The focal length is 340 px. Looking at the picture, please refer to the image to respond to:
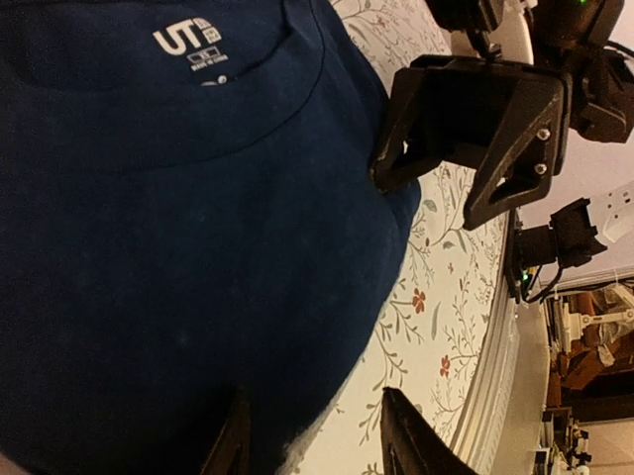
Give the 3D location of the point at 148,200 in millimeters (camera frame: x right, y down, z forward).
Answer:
(-42, -8, 79)

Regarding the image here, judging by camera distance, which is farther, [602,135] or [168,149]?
[602,135]

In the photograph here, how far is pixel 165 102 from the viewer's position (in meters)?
0.085

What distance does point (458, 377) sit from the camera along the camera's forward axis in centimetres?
24.0

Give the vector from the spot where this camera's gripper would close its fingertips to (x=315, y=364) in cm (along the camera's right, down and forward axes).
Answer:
(0.0, -0.2, 2.8)

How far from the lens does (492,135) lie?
171 millimetres

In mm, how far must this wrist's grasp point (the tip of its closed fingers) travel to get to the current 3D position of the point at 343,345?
43

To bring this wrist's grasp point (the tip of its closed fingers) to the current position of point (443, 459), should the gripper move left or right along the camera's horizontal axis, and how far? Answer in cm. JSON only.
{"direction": "right", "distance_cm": 2.6}

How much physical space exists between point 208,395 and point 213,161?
0.223ft

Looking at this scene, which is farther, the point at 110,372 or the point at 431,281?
the point at 431,281

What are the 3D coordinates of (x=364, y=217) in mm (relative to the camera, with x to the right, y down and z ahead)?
(23, -7, 151)

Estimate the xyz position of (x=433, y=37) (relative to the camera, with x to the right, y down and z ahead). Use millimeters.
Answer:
(182, -299, 434)

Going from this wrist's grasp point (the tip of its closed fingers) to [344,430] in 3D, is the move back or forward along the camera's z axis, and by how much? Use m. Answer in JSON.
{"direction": "forward", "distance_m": 0.045}

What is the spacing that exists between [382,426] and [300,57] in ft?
0.465

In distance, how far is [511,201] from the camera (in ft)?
0.477

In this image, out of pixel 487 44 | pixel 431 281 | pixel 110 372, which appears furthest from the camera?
pixel 431 281

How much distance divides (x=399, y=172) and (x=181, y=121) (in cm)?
12.3

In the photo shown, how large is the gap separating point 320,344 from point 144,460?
0.075m

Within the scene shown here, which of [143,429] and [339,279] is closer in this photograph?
[143,429]

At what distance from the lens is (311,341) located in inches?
4.73

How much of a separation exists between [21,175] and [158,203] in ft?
0.121

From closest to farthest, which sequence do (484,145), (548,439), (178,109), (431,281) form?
(178,109), (484,145), (431,281), (548,439)

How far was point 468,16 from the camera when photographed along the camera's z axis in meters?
0.127

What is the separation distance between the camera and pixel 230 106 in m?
0.100

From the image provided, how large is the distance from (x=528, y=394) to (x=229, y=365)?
59.2cm

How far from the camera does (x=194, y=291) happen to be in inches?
3.44

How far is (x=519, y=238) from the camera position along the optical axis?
460 mm
